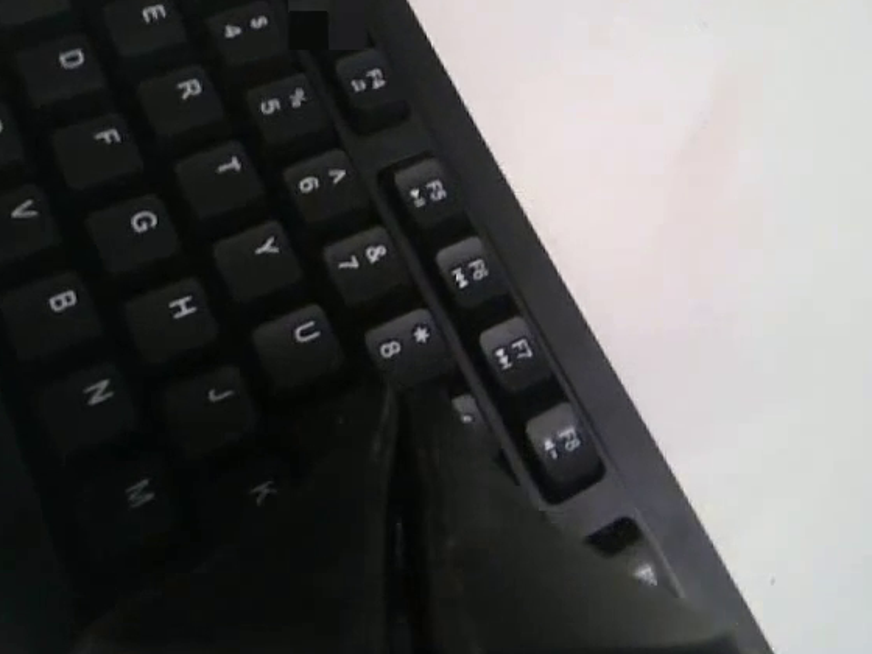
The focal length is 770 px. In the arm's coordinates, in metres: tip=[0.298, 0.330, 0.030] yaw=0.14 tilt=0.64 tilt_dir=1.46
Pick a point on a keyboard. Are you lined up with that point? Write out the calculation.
Keyboard: at (210, 204)
Going straight down, the gripper lands at: (370, 480)
Error right in the picture ~ -0.033 m
Error up in the picture ~ 0.052 m
Picture right, in the arm's axes = (cos(yaw), sin(yaw)) = (cos(0.14), sin(0.14)) = (0.990, 0.140)
Picture up, in the arm's axes = (-sin(yaw), cos(yaw)) = (-0.140, 0.990)
Move = error right * picture right + error up * picture up = -0.033 * (0.990, 0.140) + 0.052 * (-0.140, 0.990) = (-0.040, 0.047) m
Target = tip + move = (0.298, 0.330) + (-0.040, 0.047) = (0.258, 0.377) m
Distance to move = sqrt((-0.040)**2 + 0.047**2) = 0.062 m
Lined up (within 0.02 m)? 0.062 >= 0.02, so no
